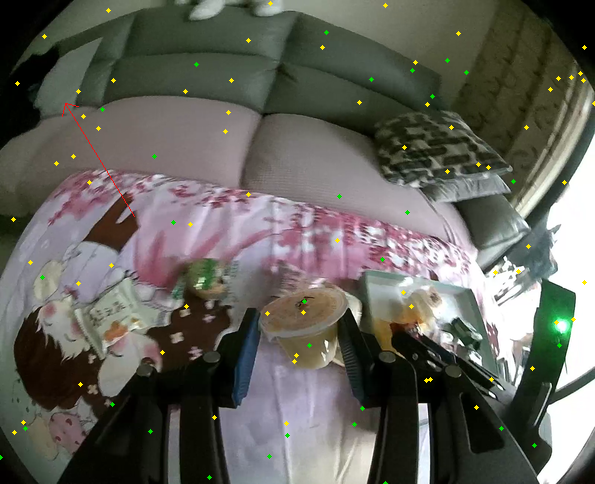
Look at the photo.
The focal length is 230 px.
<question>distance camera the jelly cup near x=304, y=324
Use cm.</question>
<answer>Somewhere near 10.4 cm.</answer>
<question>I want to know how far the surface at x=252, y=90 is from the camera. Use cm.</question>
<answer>The camera is 72.0 cm from the surface at x=252, y=90.</answer>
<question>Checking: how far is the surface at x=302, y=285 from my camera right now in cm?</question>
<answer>Roughly 26.9 cm from the viewpoint.</answer>
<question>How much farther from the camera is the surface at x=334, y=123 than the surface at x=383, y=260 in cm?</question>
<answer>Roughly 43.0 cm.</answer>
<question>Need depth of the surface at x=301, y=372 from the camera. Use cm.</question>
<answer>Around 23.8 cm.</answer>
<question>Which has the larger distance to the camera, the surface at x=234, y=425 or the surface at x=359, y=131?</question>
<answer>The surface at x=359, y=131 is farther.</answer>
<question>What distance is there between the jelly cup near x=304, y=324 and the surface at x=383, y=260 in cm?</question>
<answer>I get 32.3 cm.</answer>
